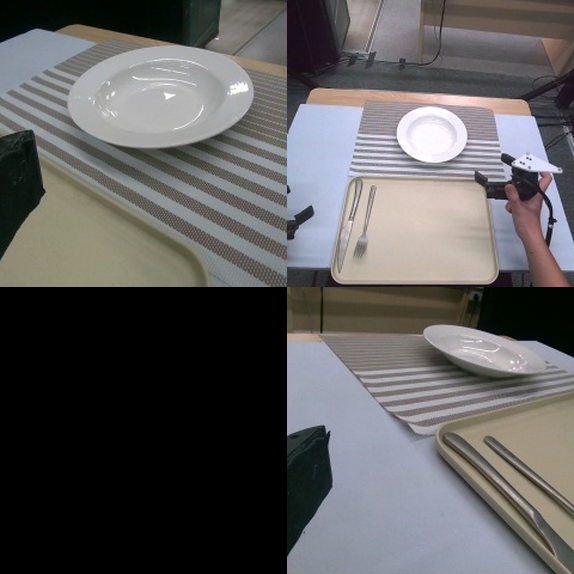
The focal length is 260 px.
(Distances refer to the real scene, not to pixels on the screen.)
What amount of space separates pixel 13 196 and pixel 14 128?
287 mm

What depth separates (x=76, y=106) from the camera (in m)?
0.293

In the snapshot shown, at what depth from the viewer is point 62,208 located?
0.233 metres

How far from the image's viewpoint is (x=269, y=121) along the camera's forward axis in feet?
0.972

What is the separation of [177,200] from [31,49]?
0.445 meters

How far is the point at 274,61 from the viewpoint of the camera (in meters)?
1.832

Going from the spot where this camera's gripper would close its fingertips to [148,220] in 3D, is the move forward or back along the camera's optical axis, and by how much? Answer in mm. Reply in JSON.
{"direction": "forward", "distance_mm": 92}

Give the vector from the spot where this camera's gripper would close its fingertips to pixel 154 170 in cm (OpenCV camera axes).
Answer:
(0.0, 2.0, 14.6)

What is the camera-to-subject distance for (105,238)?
208mm

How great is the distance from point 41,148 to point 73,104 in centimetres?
6.2

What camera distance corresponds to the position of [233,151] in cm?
26.7

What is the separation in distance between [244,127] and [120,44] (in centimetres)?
31.1

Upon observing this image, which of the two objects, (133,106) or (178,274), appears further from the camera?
(133,106)

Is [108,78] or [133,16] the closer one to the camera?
[108,78]

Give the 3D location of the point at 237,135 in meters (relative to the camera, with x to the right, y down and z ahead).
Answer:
(0.104, -0.009, 0.283)

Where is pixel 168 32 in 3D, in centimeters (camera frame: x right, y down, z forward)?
(14.2, -63.3, 148.1)

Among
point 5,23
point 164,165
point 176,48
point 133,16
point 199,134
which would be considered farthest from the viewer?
point 133,16

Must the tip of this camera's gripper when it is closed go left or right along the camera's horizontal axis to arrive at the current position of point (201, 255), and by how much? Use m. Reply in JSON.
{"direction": "right", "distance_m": 0.032}

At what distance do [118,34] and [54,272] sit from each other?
52.7 centimetres

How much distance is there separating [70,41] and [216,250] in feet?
1.593

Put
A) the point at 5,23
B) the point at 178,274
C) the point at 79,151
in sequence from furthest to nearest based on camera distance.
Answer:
1. the point at 5,23
2. the point at 79,151
3. the point at 178,274

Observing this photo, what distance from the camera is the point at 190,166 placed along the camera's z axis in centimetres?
25.7

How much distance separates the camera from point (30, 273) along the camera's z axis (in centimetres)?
19.4

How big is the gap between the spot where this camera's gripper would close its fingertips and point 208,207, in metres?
0.128

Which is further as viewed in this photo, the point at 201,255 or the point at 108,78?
the point at 108,78

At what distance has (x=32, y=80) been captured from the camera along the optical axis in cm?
42.0

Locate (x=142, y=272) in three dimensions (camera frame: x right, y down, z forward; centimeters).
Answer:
(0.0, 9.2, 18.6)
